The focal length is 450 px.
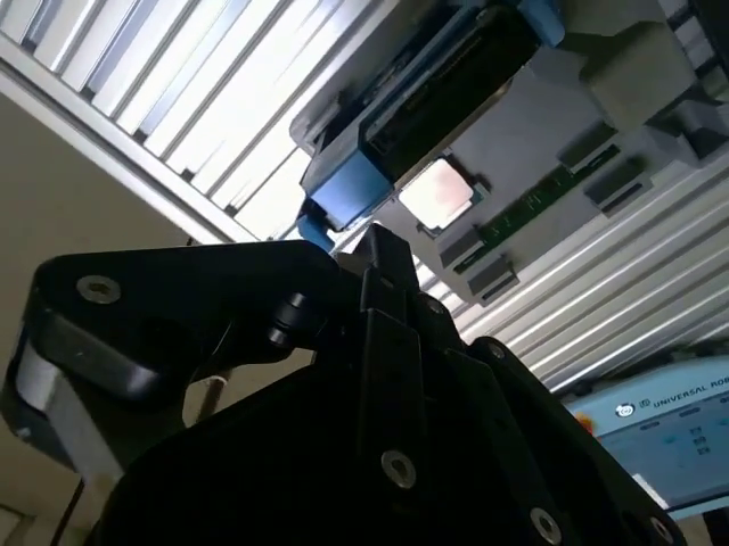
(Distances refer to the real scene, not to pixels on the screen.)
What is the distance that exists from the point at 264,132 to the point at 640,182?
25.8cm

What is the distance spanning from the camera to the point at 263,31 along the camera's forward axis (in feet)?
0.921

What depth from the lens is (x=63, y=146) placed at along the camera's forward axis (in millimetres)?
321

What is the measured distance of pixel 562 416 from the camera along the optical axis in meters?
0.098

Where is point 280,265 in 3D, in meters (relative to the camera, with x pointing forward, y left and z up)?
(0.106, 0.019, 0.002)

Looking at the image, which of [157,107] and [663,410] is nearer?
[157,107]

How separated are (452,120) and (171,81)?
0.726 feet

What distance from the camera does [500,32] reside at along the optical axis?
0.147 metres

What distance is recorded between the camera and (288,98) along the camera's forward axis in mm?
301

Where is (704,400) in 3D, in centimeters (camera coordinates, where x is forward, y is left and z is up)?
(40.5, -31.0, -11.7)

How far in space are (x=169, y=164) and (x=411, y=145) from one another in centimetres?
22.8

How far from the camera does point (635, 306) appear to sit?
39.0 centimetres

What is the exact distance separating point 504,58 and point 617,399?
0.368m

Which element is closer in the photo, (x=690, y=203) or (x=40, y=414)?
(x=40, y=414)

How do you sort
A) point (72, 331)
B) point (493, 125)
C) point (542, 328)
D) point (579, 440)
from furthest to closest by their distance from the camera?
point (542, 328)
point (493, 125)
point (579, 440)
point (72, 331)

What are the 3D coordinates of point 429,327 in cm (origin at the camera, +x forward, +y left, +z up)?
(11.4, -1.7, -1.4)

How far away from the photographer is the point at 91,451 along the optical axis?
65 mm

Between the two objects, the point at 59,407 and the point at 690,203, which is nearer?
the point at 59,407

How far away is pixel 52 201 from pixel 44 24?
0.130 m

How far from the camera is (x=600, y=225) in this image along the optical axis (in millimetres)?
350

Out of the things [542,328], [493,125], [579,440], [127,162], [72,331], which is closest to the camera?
[72,331]

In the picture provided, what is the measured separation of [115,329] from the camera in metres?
0.069

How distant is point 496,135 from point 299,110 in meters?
0.135
